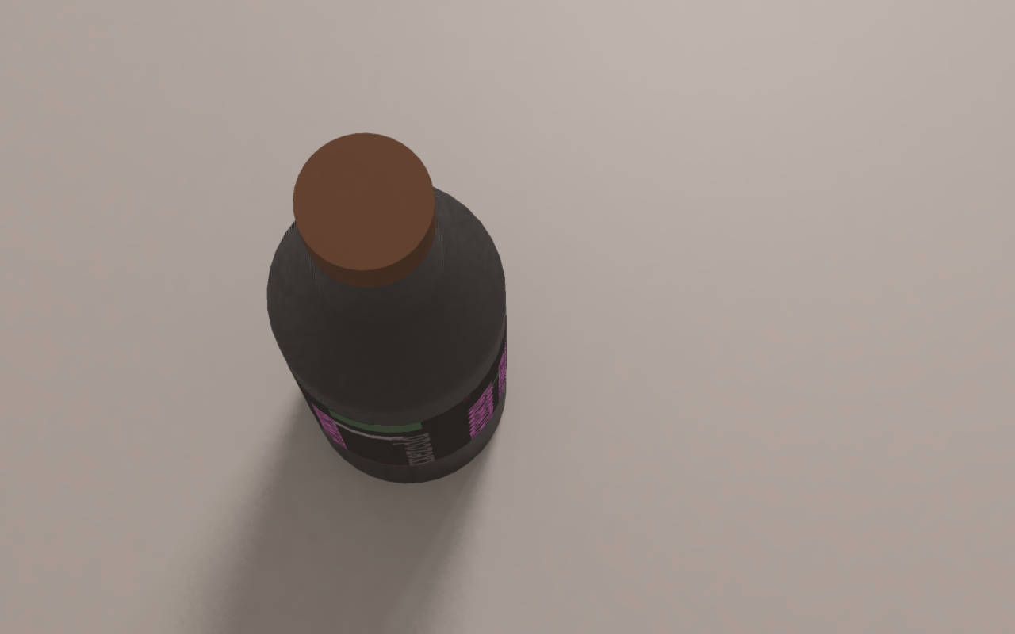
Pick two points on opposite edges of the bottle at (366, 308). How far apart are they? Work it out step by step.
Actual span ≈ 5.9 cm
Endpoints: (267, 308), (505, 308)
Span in the image = 505 − 267 = 238 px
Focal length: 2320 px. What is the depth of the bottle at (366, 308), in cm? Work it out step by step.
Depth = focal length × actual span ÷ span in the image = 2320 × 5.9 ÷ 238 = 57.5 cm
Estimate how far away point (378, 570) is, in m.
0.705
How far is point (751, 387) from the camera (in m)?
0.716
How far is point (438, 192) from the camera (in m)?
0.580
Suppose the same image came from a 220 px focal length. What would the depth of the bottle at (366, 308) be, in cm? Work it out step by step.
Depth = focal length × actual span ÷ span in the image = 220 × 5.9 ÷ 238 = 5.5 cm
